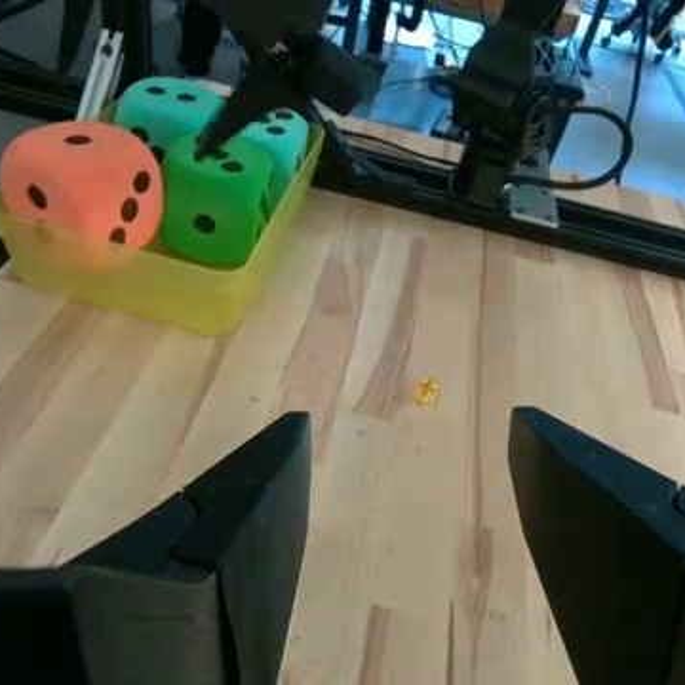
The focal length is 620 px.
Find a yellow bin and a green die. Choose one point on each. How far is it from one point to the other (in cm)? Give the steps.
Yellow bin: at (136, 282), depth ≈ 42.3 cm
Green die: at (221, 187), depth ≈ 44.4 cm
Offset in the image plane ≈ 8.9 cm
Depth offset = 44.4 − 42.3 = 2.1 cm
Straight-line distance = √(offset in the image plane² + depth offset²) = √(8.9² + 2.1²) = 9.1 cm
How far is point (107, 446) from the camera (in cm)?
37.1
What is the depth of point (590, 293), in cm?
58.4
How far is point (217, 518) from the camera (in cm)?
6.7
